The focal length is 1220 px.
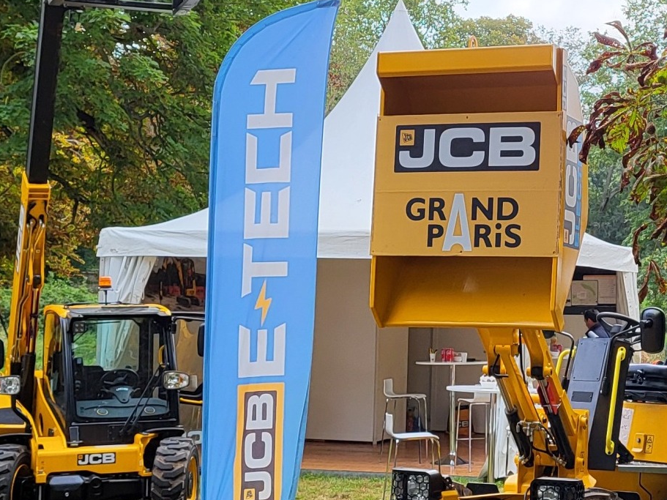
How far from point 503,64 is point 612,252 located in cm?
834

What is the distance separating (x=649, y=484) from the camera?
6846 millimetres

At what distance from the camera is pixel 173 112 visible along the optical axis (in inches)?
744

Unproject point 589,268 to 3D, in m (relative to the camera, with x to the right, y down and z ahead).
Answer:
(2.87, 0.22, 13.54)

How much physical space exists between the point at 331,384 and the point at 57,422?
5.62 meters

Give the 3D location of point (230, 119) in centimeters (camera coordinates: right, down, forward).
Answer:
(-55, -73, 696)

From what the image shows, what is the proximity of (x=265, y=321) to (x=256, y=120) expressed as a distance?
111cm

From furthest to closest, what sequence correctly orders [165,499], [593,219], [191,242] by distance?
[593,219] → [191,242] → [165,499]

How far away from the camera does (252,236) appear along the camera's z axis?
6.92 m

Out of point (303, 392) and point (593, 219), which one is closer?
point (303, 392)

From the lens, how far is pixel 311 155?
689 centimetres

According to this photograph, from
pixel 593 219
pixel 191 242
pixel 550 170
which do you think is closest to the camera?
pixel 550 170

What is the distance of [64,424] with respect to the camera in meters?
10.6

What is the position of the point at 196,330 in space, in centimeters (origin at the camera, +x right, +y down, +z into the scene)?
(-148, 88, 1440)

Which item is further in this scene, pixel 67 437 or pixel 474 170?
pixel 67 437

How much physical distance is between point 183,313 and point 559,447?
18.3 ft

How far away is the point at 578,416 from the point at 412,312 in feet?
4.23

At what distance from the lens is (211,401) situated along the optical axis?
270 inches

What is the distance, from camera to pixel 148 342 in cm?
1113

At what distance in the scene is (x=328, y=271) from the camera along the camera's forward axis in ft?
49.7

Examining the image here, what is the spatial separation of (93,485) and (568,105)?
19.8 feet

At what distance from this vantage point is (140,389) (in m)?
11.0
